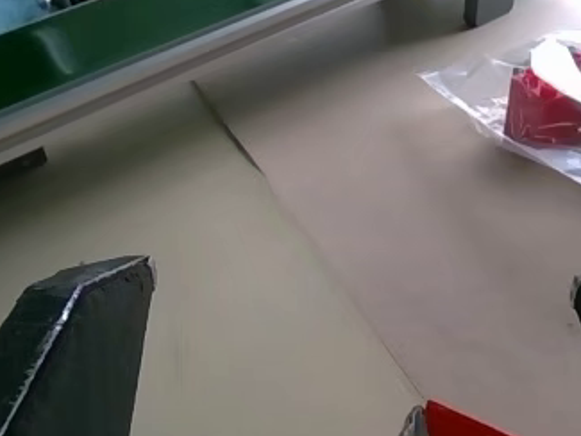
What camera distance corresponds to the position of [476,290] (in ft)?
1.030

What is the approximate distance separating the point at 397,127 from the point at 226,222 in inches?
4.83

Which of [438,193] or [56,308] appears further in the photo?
[438,193]

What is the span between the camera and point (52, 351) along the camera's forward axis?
0.220 ft

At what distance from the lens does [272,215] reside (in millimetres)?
365

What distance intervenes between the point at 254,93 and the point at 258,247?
0.479 ft

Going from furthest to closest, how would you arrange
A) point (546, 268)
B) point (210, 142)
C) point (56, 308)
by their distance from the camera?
1. point (210, 142)
2. point (546, 268)
3. point (56, 308)

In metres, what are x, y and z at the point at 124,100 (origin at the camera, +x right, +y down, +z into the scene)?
(-0.087, -0.061, 0.378)

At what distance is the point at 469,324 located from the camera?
11.79 inches

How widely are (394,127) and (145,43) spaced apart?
0.147 m

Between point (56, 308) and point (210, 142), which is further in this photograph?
point (210, 142)

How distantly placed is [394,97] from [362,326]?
18.7 cm

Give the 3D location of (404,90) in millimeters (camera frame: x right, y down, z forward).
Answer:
(72, -80, 447)

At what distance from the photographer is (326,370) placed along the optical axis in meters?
0.289

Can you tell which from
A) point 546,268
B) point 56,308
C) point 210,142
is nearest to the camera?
point 56,308

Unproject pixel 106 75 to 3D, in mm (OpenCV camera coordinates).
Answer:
(-93, -72, 363)

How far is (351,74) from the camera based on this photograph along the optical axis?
18.40 inches

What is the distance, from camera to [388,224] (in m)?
0.351

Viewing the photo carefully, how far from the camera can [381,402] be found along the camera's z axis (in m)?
0.275

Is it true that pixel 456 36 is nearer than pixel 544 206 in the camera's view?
No

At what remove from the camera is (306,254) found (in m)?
0.340

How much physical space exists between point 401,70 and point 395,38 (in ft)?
0.149

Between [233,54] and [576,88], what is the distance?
0.613 ft
